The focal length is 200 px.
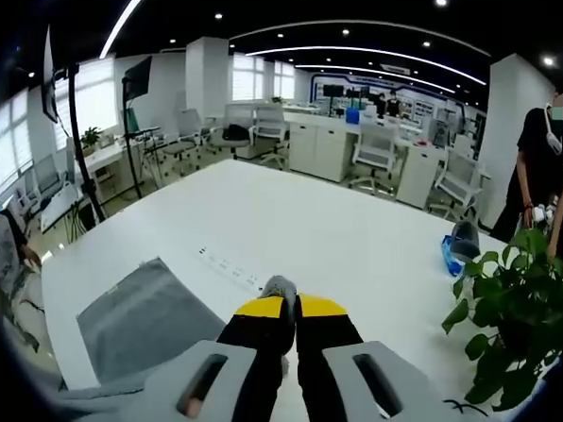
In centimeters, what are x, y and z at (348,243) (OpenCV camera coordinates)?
(19.8, 9.6, 56.4)

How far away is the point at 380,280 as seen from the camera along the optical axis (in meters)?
0.44

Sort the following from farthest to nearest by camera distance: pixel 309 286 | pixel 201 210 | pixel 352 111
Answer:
pixel 352 111 > pixel 201 210 > pixel 309 286

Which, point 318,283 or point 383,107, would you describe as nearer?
point 318,283

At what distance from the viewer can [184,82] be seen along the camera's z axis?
12.181 ft

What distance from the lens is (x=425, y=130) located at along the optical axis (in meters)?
2.34

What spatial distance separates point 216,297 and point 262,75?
22.125 feet

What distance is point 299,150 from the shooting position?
264.8 centimetres

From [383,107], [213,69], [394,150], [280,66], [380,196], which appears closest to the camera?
[394,150]

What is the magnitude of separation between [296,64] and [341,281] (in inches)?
288.20

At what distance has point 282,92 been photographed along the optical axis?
579.1cm

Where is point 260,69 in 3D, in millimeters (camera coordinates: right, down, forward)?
(-699, -4526, 5163)

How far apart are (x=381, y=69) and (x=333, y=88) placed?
1.94 meters

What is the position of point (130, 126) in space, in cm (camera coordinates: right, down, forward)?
(-139.1, -77.1, 131.1)

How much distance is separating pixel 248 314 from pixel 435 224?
84.6 centimetres

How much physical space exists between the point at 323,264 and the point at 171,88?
16.633ft

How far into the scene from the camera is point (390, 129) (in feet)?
6.53

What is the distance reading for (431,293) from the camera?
1.251ft

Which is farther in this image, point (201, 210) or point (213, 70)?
point (213, 70)

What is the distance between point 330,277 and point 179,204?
607mm

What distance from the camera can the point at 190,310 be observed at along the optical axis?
1.192 ft

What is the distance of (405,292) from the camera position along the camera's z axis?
1.312 ft

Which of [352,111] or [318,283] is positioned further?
[352,111]
